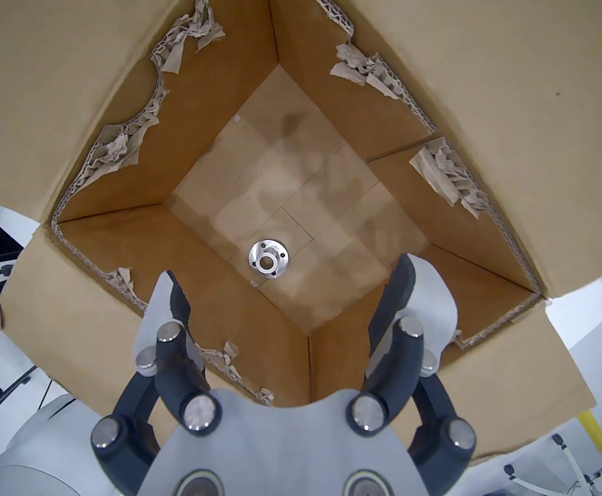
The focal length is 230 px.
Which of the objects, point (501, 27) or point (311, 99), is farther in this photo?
point (311, 99)

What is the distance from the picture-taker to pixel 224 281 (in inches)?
11.44

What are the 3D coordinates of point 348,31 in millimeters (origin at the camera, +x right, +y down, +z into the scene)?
(27, -115, 115)

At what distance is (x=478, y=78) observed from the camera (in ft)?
0.362

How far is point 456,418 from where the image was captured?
6.5 centimetres

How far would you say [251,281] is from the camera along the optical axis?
33.4cm

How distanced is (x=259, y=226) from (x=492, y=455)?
0.343 meters

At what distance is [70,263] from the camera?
0.158 meters

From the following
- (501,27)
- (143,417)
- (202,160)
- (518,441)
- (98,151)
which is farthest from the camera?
(202,160)

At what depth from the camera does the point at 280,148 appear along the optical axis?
283 mm

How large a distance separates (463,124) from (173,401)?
0.585ft

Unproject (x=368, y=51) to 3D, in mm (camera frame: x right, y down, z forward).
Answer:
(38, -106, 119)

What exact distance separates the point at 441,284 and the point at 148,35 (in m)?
0.192

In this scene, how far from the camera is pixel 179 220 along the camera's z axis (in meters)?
0.308

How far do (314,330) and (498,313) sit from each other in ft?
0.784

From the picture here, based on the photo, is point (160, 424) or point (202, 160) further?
point (202, 160)

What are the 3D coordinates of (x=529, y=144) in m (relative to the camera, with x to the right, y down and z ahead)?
(0.129, -0.056, 0.118)

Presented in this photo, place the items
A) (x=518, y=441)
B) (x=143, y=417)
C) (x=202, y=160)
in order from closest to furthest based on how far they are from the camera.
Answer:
(x=143, y=417) → (x=518, y=441) → (x=202, y=160)

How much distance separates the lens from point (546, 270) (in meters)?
0.144

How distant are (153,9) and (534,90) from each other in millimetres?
206

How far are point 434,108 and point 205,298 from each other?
25.0 centimetres

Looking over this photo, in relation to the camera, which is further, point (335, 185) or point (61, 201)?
point (335, 185)

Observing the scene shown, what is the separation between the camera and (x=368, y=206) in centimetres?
30.1
